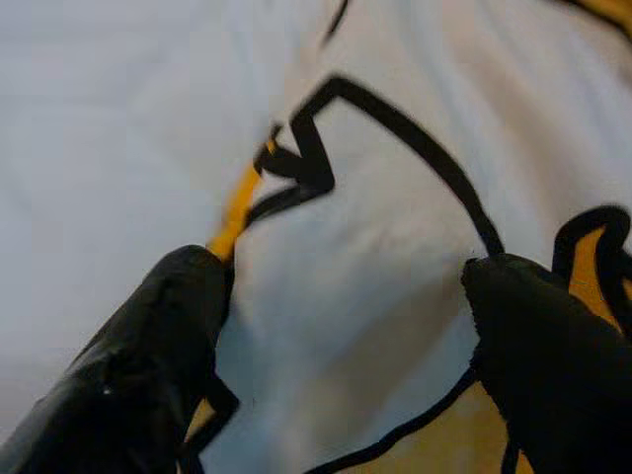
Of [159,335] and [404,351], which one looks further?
[404,351]

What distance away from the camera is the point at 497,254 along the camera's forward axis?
4.31 inches

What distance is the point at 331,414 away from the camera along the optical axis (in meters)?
0.105

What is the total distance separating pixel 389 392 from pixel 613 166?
7.8 centimetres

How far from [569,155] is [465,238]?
0.033 meters

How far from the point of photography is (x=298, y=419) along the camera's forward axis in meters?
0.104

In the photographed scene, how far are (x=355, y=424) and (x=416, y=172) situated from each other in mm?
67

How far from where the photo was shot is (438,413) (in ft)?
0.325

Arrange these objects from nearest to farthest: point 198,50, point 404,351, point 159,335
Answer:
1. point 159,335
2. point 404,351
3. point 198,50

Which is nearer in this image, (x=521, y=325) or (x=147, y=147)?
(x=521, y=325)

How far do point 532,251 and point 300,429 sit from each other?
0.266 feet

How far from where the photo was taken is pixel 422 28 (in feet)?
0.381

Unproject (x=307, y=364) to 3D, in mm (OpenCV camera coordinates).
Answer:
(-2, 35, 106)

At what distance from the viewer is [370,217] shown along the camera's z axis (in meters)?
0.099

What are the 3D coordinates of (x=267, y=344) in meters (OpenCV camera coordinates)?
(-0.012, 0.027, 0.098)

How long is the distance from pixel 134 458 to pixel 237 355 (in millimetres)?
43

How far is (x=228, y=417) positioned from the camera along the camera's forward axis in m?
0.103

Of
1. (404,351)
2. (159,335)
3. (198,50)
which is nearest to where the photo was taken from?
(159,335)

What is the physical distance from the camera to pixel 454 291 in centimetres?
10.0

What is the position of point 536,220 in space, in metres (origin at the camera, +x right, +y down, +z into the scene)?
(0.061, -0.004, 0.110)

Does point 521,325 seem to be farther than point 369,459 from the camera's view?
No

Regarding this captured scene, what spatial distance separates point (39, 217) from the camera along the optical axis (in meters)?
0.106

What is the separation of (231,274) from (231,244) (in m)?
0.011
